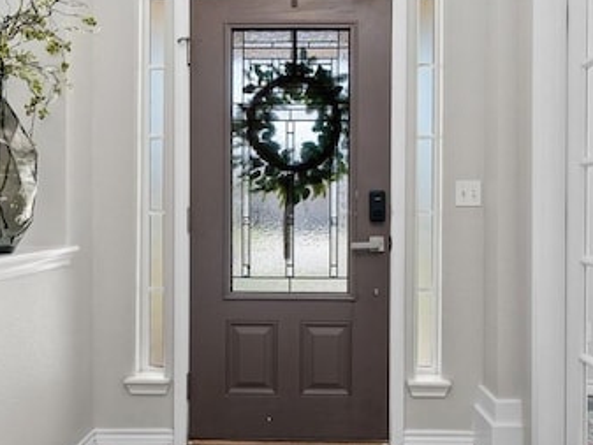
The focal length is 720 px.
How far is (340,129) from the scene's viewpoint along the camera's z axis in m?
3.12

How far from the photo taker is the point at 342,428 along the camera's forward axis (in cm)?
314

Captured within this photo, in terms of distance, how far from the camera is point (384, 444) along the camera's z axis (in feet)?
10.2

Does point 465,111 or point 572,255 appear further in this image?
point 465,111

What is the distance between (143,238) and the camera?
3.18m

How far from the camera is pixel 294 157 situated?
312 cm

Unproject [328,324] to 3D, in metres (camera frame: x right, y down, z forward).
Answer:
(0.14, 0.45, 3.14)

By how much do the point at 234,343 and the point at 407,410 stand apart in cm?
80

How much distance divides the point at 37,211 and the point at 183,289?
0.69 meters

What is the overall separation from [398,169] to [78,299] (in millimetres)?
1440

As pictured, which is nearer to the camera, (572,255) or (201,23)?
(572,255)

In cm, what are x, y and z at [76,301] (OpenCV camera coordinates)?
(-89, 32, 292)

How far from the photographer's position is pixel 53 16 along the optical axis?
2.85 meters

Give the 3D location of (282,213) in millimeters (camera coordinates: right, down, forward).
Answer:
(-61, -39, 3141)

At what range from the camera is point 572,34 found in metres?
2.43

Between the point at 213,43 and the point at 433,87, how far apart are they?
0.98 meters

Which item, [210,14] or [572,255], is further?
[210,14]

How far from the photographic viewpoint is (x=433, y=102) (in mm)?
3089

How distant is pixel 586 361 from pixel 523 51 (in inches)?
46.6

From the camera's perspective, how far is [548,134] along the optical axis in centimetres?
251

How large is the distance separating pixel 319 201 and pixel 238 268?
1.52 feet
